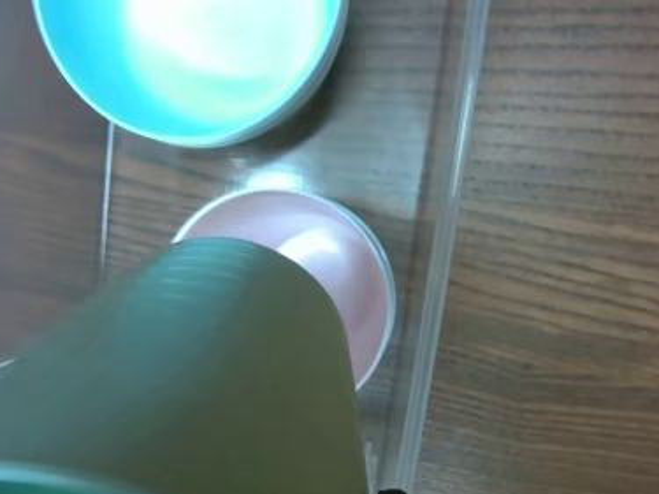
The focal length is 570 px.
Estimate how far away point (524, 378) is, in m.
0.28
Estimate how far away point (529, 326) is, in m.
0.28
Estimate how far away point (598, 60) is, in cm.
25.9
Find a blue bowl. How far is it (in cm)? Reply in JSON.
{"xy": [195, 69], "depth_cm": 25.5}
